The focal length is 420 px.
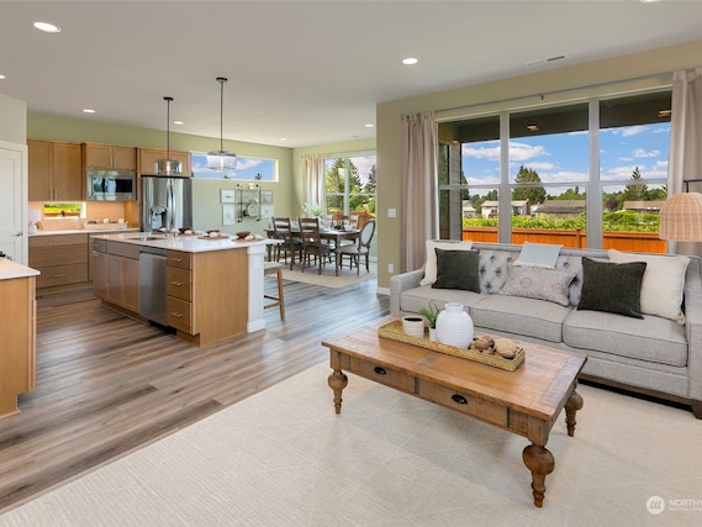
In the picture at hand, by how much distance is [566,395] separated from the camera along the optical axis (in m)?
1.95

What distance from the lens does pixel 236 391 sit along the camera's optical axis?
2.93 m

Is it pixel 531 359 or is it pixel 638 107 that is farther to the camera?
pixel 638 107

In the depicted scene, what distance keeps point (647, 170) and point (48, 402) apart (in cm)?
537

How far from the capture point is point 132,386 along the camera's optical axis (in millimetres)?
2972

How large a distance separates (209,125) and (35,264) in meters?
3.54

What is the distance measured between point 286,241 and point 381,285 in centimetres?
274

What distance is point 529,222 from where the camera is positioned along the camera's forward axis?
16.1 ft

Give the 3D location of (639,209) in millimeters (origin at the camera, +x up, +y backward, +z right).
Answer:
(537, -4236, 2854)

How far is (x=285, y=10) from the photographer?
3050 millimetres

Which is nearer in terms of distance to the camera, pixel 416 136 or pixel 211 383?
pixel 211 383

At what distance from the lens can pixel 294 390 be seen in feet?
9.68

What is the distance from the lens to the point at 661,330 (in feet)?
9.08

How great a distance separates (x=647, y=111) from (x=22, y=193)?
7.44 meters

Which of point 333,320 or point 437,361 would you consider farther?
point 333,320

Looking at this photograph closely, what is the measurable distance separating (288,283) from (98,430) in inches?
181

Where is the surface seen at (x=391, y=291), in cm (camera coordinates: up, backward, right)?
(-27, -409, 39)

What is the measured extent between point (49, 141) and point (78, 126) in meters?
0.60

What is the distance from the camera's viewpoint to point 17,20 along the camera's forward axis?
318 centimetres

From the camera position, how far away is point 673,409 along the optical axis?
2704 mm

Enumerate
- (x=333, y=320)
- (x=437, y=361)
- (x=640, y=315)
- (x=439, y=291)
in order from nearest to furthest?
(x=437, y=361) → (x=640, y=315) → (x=439, y=291) → (x=333, y=320)

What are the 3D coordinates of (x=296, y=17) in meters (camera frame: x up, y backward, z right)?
(1.85, -3.17, -0.41)

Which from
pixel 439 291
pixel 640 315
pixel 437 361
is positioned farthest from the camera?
pixel 439 291
